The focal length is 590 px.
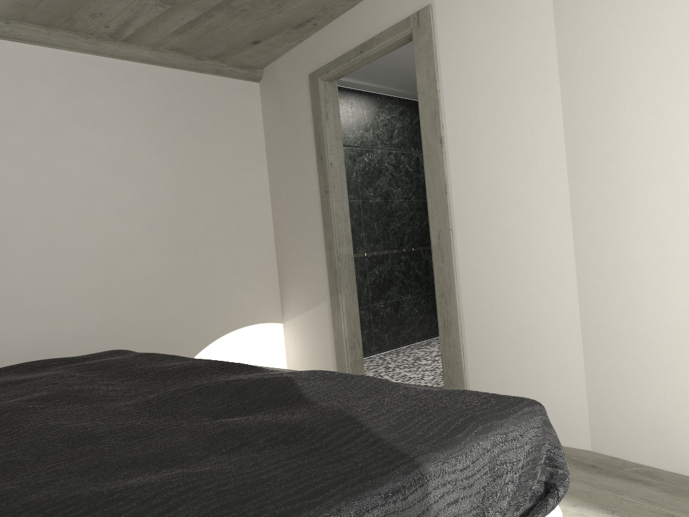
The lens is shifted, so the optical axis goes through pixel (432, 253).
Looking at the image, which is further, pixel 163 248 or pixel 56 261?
pixel 163 248

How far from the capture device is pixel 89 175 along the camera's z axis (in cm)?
416

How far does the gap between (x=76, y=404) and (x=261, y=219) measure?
3.75m

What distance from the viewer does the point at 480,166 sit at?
329 centimetres

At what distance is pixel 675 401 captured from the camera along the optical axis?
2.62 metres

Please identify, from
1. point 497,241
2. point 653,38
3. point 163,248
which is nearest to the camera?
point 653,38

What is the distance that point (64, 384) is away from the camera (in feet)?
5.98

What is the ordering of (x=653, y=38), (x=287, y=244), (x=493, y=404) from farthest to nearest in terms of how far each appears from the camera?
1. (x=287, y=244)
2. (x=653, y=38)
3. (x=493, y=404)

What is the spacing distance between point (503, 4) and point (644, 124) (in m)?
1.07

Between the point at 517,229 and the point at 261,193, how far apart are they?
9.48 feet

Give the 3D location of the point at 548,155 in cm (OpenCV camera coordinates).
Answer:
(60, -51, 301)

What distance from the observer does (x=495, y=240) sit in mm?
3266

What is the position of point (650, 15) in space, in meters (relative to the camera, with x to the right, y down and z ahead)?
(0.95, -1.04, 2.55)

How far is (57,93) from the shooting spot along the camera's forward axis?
404 centimetres

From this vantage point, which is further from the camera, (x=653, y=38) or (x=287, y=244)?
(x=287, y=244)

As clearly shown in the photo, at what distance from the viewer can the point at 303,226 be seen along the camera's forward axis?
4874mm

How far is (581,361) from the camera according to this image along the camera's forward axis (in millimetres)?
2985

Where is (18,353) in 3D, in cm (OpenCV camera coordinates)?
(-267, 64, 378)

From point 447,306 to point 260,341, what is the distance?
2.30 meters

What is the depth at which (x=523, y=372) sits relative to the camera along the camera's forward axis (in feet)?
10.5

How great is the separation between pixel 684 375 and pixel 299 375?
175 cm

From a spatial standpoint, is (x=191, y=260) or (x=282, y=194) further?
(x=282, y=194)

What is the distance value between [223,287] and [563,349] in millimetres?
3058
